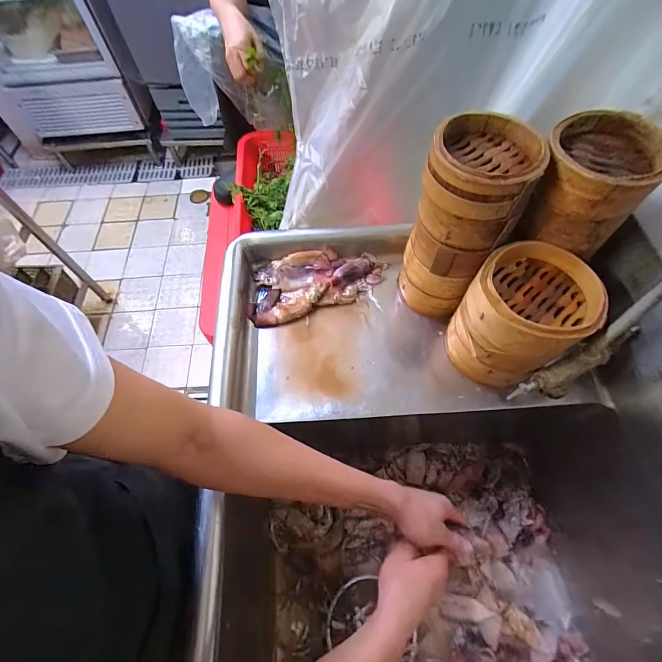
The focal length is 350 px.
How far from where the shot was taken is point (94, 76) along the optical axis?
2.005 metres

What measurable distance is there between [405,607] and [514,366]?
1.142 ft

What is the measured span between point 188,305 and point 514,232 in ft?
5.187

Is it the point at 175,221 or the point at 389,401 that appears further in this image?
the point at 175,221

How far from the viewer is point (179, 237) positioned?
6.397 feet

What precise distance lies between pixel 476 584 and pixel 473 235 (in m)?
0.703

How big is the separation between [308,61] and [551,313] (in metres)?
0.547

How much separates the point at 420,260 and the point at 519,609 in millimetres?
727

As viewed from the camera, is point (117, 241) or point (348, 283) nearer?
point (348, 283)

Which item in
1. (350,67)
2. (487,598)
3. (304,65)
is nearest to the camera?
(350,67)

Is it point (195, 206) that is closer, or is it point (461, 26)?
point (461, 26)

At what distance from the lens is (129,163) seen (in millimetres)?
2384

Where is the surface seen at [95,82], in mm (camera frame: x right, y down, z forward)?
(-1388, -1462, 2036)

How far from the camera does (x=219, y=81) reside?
3.230 ft

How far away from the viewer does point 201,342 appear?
1.604m

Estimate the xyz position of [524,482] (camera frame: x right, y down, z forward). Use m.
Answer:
(0.430, 0.336, 0.771)

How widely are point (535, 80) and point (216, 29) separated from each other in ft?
2.596

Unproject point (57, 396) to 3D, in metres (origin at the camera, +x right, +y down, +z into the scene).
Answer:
(-0.167, 0.040, 0.211)

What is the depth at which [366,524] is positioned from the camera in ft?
2.545

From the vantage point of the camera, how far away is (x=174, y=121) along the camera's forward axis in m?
2.006

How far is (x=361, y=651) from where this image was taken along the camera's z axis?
0.341 meters

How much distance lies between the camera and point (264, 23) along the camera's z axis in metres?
0.980

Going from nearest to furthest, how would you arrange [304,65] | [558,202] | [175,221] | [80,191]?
1. [558,202]
2. [304,65]
3. [175,221]
4. [80,191]
